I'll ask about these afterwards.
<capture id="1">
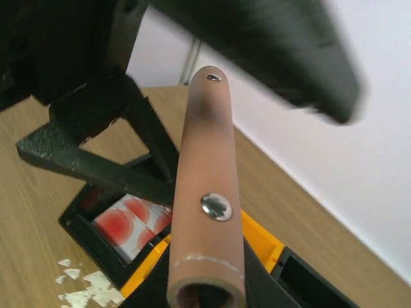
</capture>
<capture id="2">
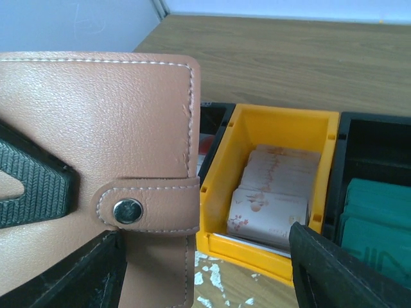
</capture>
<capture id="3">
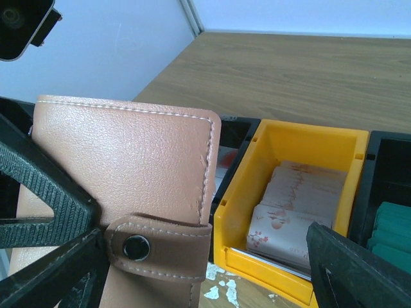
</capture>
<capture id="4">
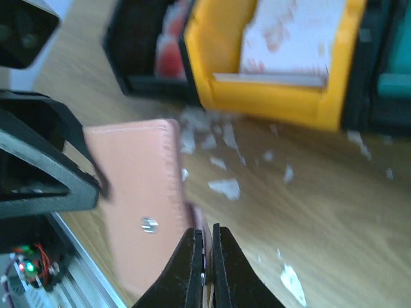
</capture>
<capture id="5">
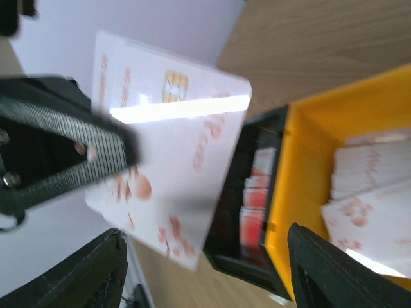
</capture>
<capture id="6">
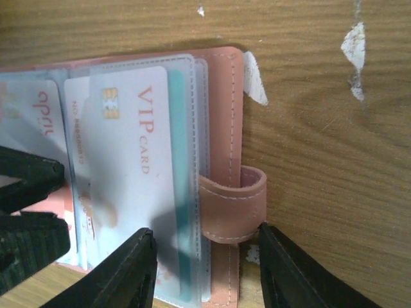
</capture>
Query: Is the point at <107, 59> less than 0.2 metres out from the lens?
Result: yep
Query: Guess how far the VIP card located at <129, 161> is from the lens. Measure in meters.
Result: about 0.095 metres
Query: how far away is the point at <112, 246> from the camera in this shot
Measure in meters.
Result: about 0.109 metres
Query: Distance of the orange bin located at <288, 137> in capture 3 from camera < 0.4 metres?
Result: yep
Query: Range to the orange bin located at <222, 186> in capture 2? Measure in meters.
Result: about 0.291 metres
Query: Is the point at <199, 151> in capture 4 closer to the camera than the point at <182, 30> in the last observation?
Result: nope
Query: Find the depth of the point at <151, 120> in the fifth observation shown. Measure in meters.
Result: about 0.093 metres
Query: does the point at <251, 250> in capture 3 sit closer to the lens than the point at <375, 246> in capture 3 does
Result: nope
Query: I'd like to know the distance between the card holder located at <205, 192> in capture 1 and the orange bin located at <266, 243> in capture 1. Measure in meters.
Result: about 0.317 metres
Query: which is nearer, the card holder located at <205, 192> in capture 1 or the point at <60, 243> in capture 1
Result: the card holder located at <205, 192> in capture 1
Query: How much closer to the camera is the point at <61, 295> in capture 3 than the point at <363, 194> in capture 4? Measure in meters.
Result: 0.120 metres
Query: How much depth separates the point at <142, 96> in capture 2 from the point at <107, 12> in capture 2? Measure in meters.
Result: about 0.531 metres
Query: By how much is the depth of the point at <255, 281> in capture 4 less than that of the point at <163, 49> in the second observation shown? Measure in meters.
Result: 0.546 metres
